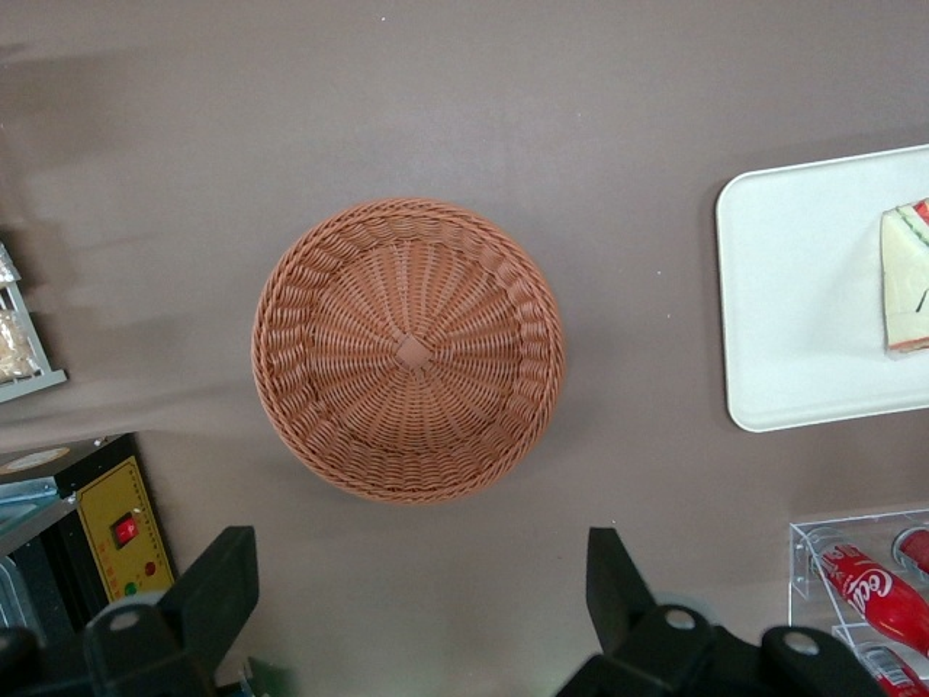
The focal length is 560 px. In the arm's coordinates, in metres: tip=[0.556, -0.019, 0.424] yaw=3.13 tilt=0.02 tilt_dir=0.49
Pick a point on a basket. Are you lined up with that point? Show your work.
Basket: at (291, 349)
Spot straight below the gripper: (459, 338)
Offset right in the image: about -0.165 m
Offset up in the image: about -0.008 m
Image right, in the arm's axes = (cos(yaw), sin(yaw)) = (cos(3.13), sin(3.13)) = (-1.000, 0.012)
Image up, in the arm's axes = (-sin(yaw), cos(yaw)) = (-0.012, -1.000)
Move = offset right * image right + offset up * image up = -0.165 * (-1.000, 0.012) + (-0.008) * (-0.012, -1.000) = (0.165, 0.006) m
New position = tip + move = (0.556, -0.019) + (0.165, 0.006) = (0.721, -0.013) m
Distance to move = sqrt(0.165^2 + 0.006^2) = 0.165 m
Lined up (within 0.02 m)? 0.165 >= 0.02, so no
